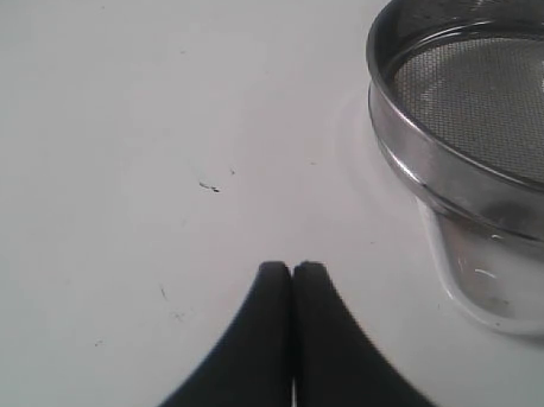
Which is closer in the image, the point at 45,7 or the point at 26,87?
the point at 26,87

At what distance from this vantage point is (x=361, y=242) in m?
0.29

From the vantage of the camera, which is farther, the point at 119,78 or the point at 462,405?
the point at 119,78

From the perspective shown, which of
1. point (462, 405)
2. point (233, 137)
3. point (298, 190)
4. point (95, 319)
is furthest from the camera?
point (233, 137)

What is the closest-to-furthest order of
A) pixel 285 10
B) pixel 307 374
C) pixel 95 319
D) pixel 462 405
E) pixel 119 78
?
pixel 307 374, pixel 462 405, pixel 95 319, pixel 119 78, pixel 285 10

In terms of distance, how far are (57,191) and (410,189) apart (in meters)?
0.19

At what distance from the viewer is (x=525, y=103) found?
0.35 metres

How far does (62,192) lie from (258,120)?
0.12 m

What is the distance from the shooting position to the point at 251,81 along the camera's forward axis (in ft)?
1.29

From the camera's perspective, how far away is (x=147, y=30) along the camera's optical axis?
1.473 feet

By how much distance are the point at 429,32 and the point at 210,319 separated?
0.23m

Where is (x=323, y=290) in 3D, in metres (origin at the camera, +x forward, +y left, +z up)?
(0.105, -0.009, -0.015)

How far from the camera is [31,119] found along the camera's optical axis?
0.38 m

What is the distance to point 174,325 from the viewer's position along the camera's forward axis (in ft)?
0.88

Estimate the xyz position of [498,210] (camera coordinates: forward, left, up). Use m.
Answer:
(0.258, -0.100, -0.003)

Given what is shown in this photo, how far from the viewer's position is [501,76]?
356 millimetres

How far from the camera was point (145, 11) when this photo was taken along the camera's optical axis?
0.47 meters

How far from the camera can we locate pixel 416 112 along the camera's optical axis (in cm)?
33.5

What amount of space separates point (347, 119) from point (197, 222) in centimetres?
11.7

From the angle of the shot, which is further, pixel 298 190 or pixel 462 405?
pixel 298 190

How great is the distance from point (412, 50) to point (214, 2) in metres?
0.19

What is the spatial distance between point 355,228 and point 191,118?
0.447 feet

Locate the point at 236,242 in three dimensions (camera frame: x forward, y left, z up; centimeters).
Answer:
(29.8, 1.8, -2.0)
